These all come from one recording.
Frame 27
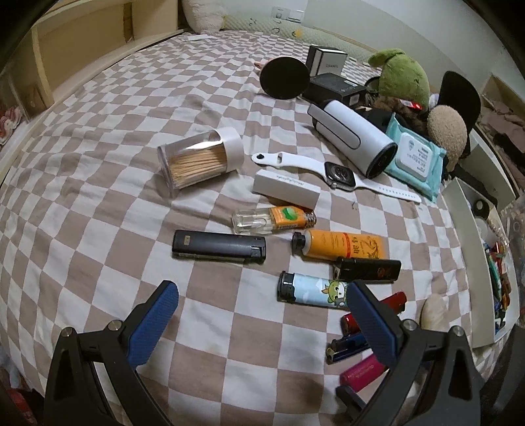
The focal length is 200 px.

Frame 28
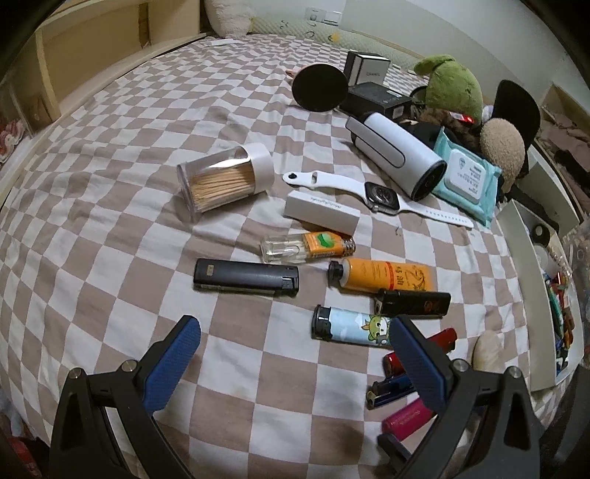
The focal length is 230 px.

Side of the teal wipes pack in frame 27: right.
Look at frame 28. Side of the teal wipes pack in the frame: right.
